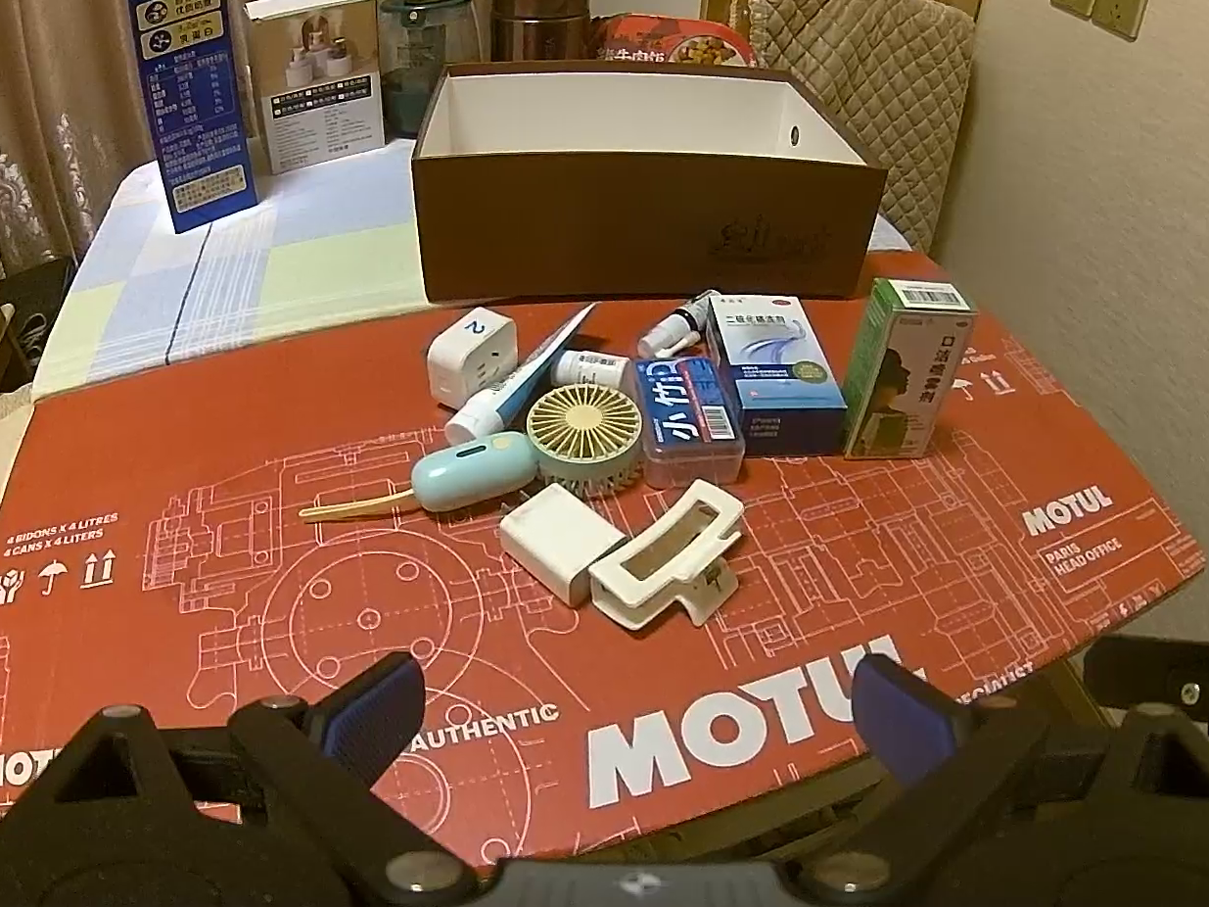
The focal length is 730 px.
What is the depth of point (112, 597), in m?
0.32
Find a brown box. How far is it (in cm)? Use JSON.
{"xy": [570, 178], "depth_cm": 45.7}
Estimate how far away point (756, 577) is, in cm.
37.4
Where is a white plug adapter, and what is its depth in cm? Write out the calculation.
Location: (472, 356)
Edges: (429, 383), (515, 325)
Span in the image = sqrt((515 - 429)^2 + (383 - 325)^2) = 104 px
Real span ≈ 6.4 cm
Distance = focal length * real span / span in the image = 730 * 6.4 / 104 = 44.9 cm
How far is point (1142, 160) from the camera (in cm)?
75.7
